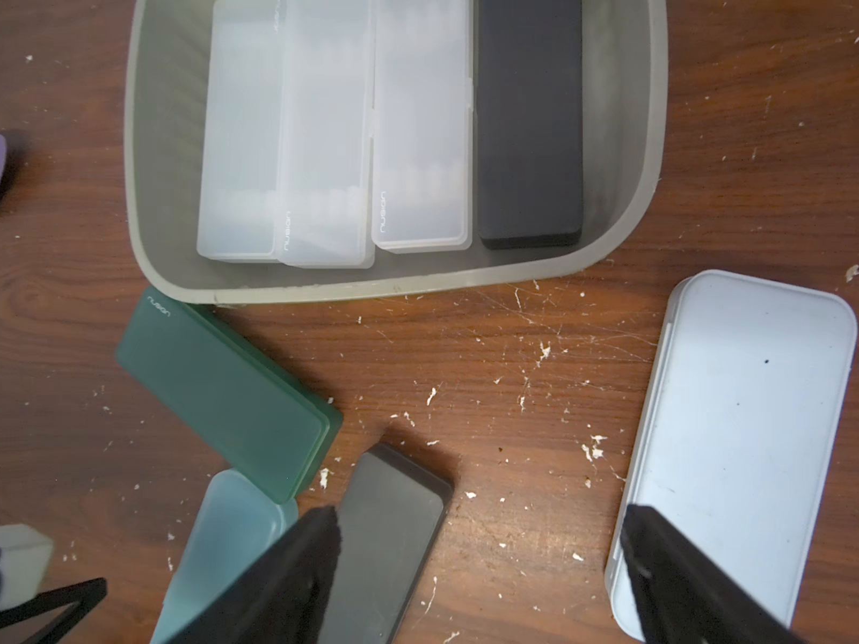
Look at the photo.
Query: Taking min over x of the image's centre point and the storage box at pixel (626,28), which would be picked, the centre or the object?
A. the object
B. the centre
Result: B
Query: A puck slides from the storage box at pixel (626,28) horizontally toward the right border of the image. Will it go over the image's central vertical line?
A. no
B. yes
Result: A
